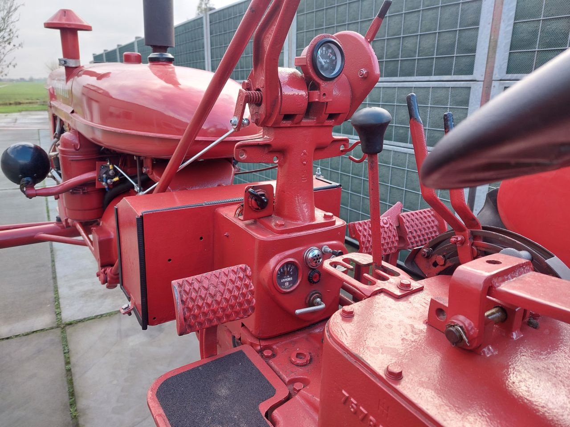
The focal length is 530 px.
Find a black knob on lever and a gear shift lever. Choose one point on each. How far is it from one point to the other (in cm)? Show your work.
Black knob on lever: pixel (371, 128), depth ~ 87.0 cm
Gear shift lever: pixel (372, 146), depth ~ 88.0 cm
Gap in the image plane ~ 2.9 cm
Depth gap = 88.0 - 87.0 = 1.0 cm
Total distance = sqrt(gap in the image plane**2 + depth gap**2) = sqrt(2.9**2 + 1.0**2) = 3.1 cm
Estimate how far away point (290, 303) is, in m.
1.086
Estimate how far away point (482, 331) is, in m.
0.665
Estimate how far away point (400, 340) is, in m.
0.702
